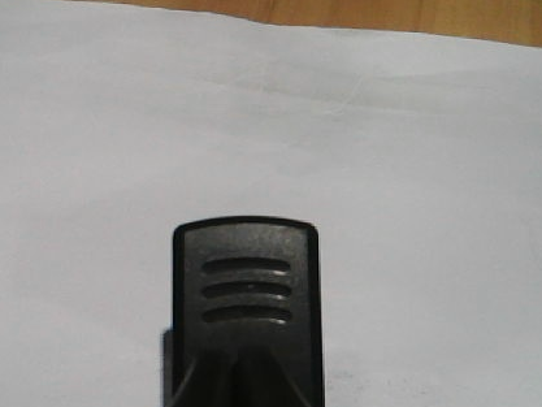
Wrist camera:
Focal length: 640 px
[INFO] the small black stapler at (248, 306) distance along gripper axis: 13 millimetres
